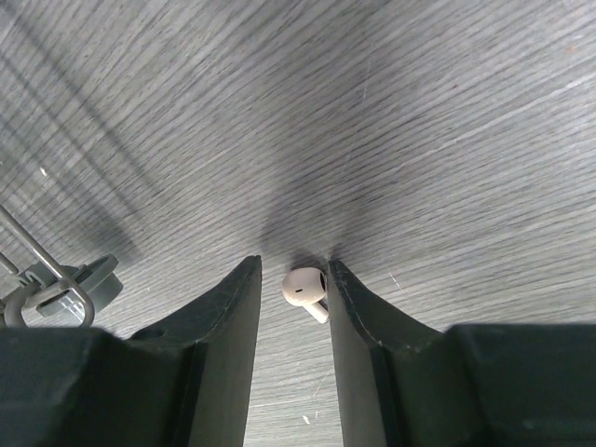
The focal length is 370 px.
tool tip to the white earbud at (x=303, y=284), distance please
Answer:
Around 0.8 centimeters to the white earbud at (x=303, y=284).
